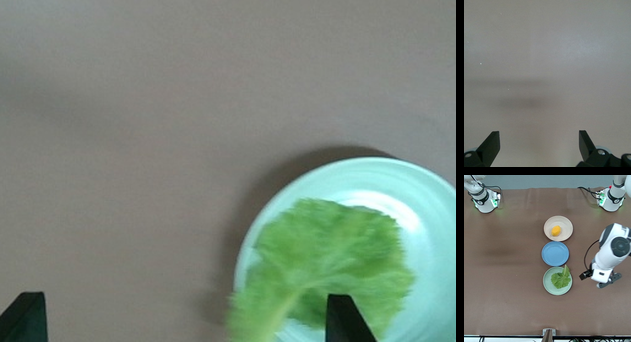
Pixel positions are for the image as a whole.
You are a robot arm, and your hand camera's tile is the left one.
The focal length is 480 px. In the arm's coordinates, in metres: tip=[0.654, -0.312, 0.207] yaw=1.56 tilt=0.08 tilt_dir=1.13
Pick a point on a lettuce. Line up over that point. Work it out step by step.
Lettuce: at (327, 265)
Where the gripper would land: (182, 187)
Error right in the picture ~ 0.111 m
Error up in the picture ~ -0.062 m
Picture right, in the arm's axes = (cos(yaw), sin(yaw)) = (cos(1.56), sin(1.56)) = (0.011, 1.000)
Picture up, in the arm's axes = (-sin(yaw), cos(yaw)) = (-1.000, 0.011)
Move = error right * picture right + error up * picture up = 0.111 * (0.011, 1.000) + (-0.062) * (-1.000, 0.011) = (0.063, 0.110) m
New position = tip + move = (0.654, -0.312) + (0.063, 0.110) = (0.717, -0.202) m
Length of the move = sqrt(0.063**2 + 0.110**2) = 0.127 m
Lined up already (within 0.02 m)? 0.127 >= 0.02, so no
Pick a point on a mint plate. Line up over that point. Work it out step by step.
Mint plate: at (446, 245)
Where the gripper would land: (182, 187)
Error right in the picture ~ 0.209 m
Error up in the picture ~ -0.052 m
Picture right, in the arm's axes = (cos(yaw), sin(yaw)) = (cos(1.56), sin(1.56)) = (0.011, 1.000)
Picture up, in the arm's axes = (-sin(yaw), cos(yaw)) = (-1.000, 0.011)
Move = error right * picture right + error up * picture up = 0.209 * (0.011, 1.000) + (-0.052) * (-1.000, 0.011) = (0.054, 0.208) m
New position = tip + move = (0.654, -0.312) + (0.054, 0.208) = (0.708, -0.104) m
Length of the move = sqrt(0.054**2 + 0.208**2) = 0.215 m
Lined up already (within 0.02 m)? 0.215 >= 0.02, so no
